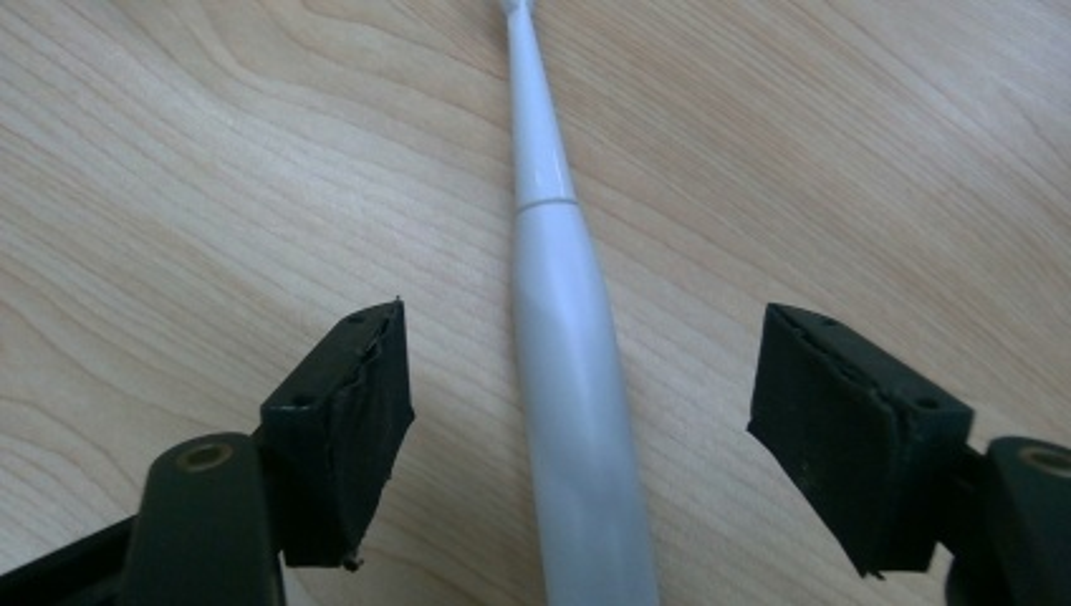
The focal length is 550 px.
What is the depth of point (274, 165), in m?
0.146
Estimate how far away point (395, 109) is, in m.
0.153
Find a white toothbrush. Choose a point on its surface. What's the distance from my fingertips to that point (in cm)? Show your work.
Where the fingertips would meet: pixel (578, 334), depth ≈ 11.2 cm
White toothbrush: pixel (589, 491), depth ≈ 11.9 cm
Ahead = object depth − fingertip depth = 11.9 − 11.2 = 0.7 cm
Right of the fingertips ≈ 0.3 cm
Down from the fingertips ≈ 3.4 cm
Distance = √(ahead² + right² + down²) = √(0.7² + 0.3² + 3.4²) = 3.5 cm
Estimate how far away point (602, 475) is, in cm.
12.0
